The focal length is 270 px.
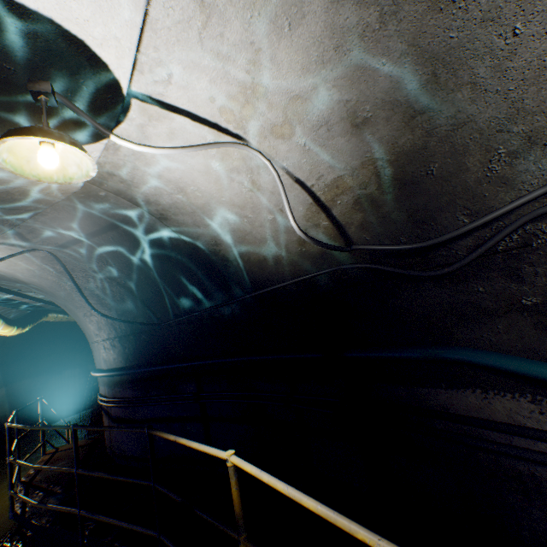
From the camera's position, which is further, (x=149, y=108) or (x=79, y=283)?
(x=79, y=283)

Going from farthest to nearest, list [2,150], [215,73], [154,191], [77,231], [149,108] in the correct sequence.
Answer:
[77,231]
[154,191]
[149,108]
[215,73]
[2,150]

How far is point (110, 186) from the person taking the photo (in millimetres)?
2947

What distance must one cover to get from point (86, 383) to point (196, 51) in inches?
668

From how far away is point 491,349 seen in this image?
5.95ft

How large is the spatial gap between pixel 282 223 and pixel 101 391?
5.64 metres

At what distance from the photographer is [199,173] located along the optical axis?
8.57 ft

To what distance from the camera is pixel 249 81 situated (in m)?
1.79

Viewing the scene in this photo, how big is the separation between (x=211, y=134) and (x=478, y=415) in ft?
9.49

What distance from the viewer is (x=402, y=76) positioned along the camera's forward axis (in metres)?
1.51

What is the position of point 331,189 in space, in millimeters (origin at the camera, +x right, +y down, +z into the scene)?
(465, -678, 2203)

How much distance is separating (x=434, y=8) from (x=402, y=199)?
99 cm

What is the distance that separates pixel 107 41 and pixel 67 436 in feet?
32.2

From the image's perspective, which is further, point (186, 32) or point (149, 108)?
point (149, 108)

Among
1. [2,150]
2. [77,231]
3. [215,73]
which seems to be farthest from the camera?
[77,231]

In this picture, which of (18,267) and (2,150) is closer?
(2,150)

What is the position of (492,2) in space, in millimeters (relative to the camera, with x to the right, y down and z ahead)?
(927, -1147, 1156)

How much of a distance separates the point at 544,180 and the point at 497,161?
24cm

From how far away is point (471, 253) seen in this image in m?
1.67

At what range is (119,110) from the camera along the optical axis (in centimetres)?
196

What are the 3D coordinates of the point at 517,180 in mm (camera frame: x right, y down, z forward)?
(1331, -506, 1492)

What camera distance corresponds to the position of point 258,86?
1.80 metres

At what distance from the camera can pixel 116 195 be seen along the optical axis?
3.08 metres
